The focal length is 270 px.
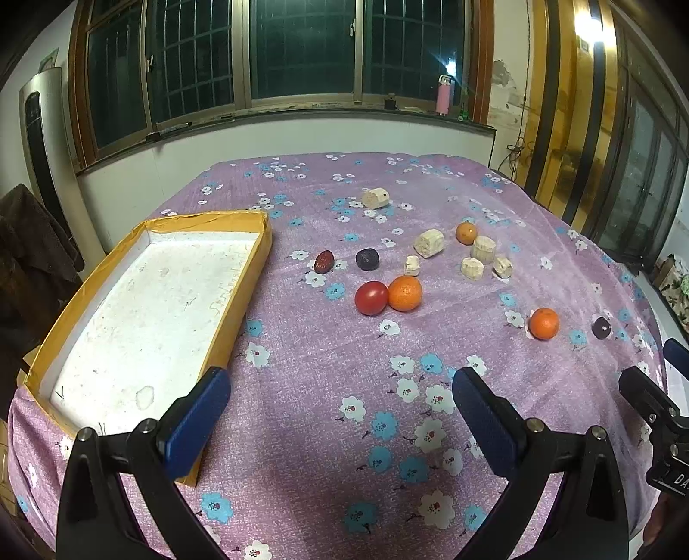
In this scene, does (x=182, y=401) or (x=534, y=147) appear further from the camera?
(x=534, y=147)

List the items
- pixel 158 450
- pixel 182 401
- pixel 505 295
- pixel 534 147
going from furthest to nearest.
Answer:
1. pixel 534 147
2. pixel 505 295
3. pixel 182 401
4. pixel 158 450

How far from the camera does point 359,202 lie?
42.5 cm

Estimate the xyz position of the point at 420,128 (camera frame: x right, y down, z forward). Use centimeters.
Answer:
(39.6, -82.2, 111.8)

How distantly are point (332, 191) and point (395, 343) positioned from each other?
338mm

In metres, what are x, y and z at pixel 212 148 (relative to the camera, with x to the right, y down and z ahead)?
(-0.680, -0.752, 1.136)

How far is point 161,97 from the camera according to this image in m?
1.009

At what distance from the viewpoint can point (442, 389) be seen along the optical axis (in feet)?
0.598

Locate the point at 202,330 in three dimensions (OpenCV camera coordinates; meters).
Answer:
(-0.130, 0.036, 0.223)

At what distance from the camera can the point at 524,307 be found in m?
0.249

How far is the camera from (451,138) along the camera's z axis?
1.139 meters

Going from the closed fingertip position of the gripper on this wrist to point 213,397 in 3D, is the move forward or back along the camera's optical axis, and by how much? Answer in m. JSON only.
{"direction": "back", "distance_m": 0.046}

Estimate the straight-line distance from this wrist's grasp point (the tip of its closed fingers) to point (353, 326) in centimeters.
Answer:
10.3

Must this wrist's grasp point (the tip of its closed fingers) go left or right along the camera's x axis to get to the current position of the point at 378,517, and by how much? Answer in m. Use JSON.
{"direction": "right", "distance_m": 0.023}

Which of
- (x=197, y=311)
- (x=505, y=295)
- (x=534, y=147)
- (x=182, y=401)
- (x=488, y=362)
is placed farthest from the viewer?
(x=534, y=147)

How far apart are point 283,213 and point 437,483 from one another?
1.297 feet

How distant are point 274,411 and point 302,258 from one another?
18.1cm

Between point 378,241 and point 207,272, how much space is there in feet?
0.701

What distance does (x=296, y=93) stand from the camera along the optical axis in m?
1.106

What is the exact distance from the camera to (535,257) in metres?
0.314

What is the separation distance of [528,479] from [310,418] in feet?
0.498

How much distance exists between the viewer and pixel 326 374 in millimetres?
196

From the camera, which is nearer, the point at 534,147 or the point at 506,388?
the point at 506,388

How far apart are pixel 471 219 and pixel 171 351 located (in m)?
0.431

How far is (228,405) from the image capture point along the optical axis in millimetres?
171

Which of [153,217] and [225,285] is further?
[153,217]

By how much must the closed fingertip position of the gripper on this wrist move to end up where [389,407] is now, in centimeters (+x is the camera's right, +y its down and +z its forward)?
(3.4, 4.8, 4.5)
